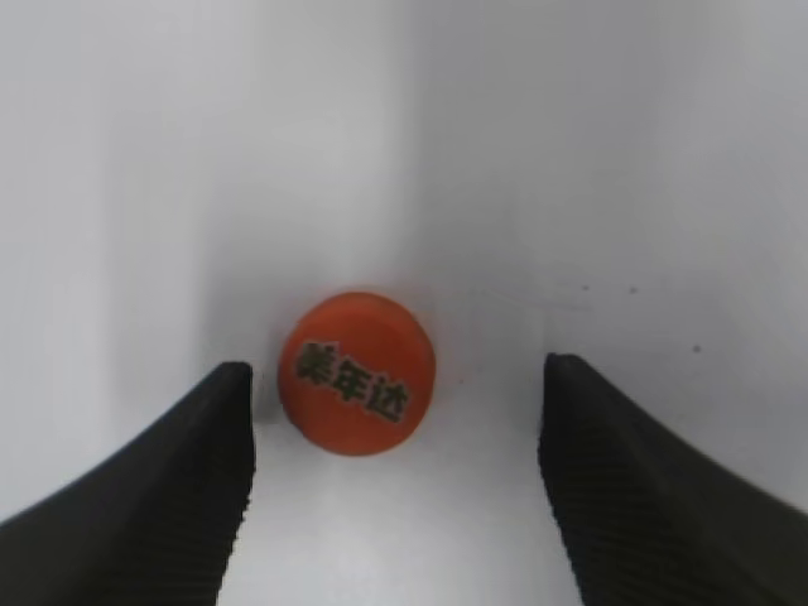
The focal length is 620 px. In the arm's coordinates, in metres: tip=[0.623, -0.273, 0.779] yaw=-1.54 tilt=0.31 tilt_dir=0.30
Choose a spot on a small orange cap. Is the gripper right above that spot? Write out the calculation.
Small orange cap: at (357, 359)
Going straight down, the gripper lands at: (400, 410)
Gap right in the image ≈ -0.007 m
Gap up in the image ≈ 0.015 m
Image right, in the arm's axes = (cos(yaw), sin(yaw)) = (cos(-1.54), sin(-1.54)) = (0.031, -1.000)
Image up, in the arm's axes = (-sin(yaw), cos(yaw)) = (1.000, 0.031)
Move = gap right × image right + gap up × image up = -0.007 × (0.031, -1.000) + 0.015 × (1.000, 0.031) = (0.015, 0.007) m
Goal = tip + move = (0.623, -0.273) + (0.015, 0.007) = (0.638, -0.266) m
Distance to move = √(0.015² + 0.007²) = 0.017 m
Lined up (within 0.02 m)? 0.017 < 0.02, so yes
